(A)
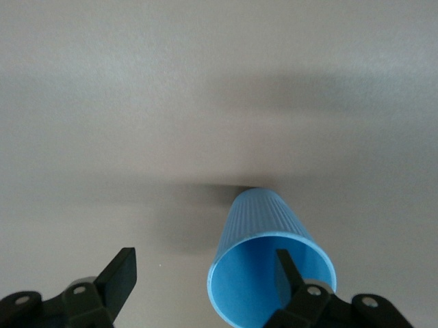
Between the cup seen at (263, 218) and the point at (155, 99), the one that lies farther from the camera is the point at (155, 99).
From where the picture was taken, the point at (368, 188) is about 258 mm away.
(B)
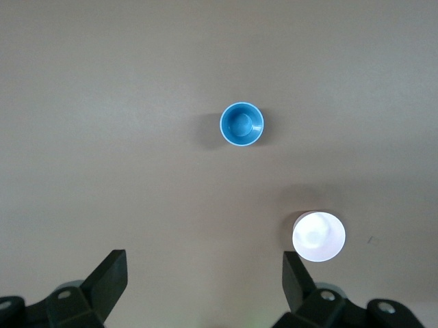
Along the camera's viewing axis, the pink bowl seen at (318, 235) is 629 mm out.
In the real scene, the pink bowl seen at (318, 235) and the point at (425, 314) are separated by 350 mm, point to point.
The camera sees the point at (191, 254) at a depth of 658 mm.
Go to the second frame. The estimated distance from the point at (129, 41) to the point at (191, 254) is 518 mm.
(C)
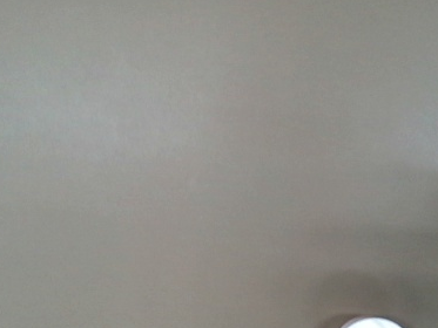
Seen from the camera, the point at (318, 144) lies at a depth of 670 mm.
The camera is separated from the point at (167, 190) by 682 mm.
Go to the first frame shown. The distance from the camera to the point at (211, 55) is 225 mm.
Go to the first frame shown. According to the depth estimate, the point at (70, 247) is 286 mm from the camera.
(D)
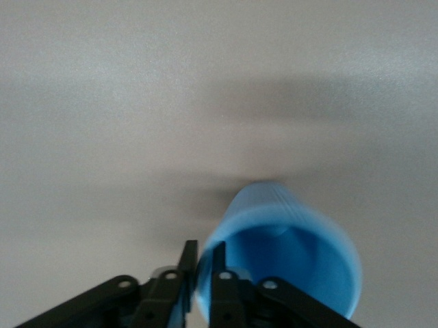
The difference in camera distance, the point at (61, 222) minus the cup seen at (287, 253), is 39 mm.
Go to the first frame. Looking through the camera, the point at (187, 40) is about 222 mm away.
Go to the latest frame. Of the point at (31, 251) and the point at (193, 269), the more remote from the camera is the point at (31, 251).
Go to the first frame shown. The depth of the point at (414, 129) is 239 mm.
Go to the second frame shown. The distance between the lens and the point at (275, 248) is 649 mm.
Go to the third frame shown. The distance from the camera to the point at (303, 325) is 672 mm.
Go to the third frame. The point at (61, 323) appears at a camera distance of 692 mm.
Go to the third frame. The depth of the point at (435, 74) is 659 mm.
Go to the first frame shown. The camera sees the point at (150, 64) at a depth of 228 mm.
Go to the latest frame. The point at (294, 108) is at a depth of 213 mm.
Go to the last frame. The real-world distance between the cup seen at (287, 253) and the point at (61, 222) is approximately 205 mm.
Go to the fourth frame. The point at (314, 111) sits 214 mm from the camera.
